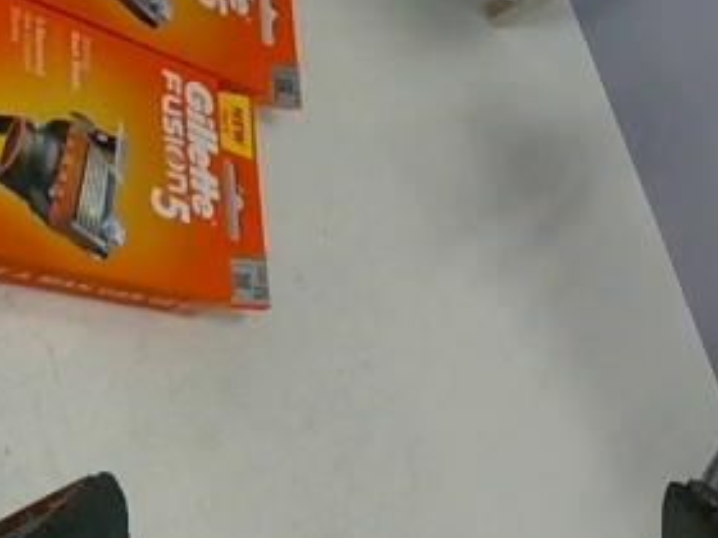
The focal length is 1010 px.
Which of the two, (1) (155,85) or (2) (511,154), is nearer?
(1) (155,85)

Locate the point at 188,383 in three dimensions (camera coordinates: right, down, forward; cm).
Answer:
(-6.8, 4.6, 40.6)

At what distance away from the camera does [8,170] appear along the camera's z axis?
34.4 cm

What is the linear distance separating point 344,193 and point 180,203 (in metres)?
0.134

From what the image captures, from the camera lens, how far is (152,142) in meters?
0.397

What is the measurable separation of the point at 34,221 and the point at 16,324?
0.038 meters

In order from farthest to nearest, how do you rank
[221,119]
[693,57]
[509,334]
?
[693,57], [509,334], [221,119]

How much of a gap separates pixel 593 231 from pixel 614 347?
8.5cm

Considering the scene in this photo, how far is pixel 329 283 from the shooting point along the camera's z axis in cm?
48.9

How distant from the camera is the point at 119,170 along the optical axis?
14.98 inches

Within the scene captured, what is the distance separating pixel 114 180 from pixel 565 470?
1.145 ft

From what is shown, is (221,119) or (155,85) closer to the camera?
(155,85)

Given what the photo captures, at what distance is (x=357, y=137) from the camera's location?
53.8cm

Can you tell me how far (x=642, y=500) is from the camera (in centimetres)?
66.6

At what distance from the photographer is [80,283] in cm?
36.5

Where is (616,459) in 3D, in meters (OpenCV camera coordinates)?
(0.173, 0.128, 0.657)

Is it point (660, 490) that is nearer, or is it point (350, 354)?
point (350, 354)

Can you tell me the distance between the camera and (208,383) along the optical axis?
41.4 cm

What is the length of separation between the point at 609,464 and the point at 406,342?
20.9 centimetres

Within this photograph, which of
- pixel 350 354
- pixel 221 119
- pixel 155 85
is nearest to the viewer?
pixel 155 85

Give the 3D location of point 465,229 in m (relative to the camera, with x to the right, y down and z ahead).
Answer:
(0.063, -0.022, 0.592)

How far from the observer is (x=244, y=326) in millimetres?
438
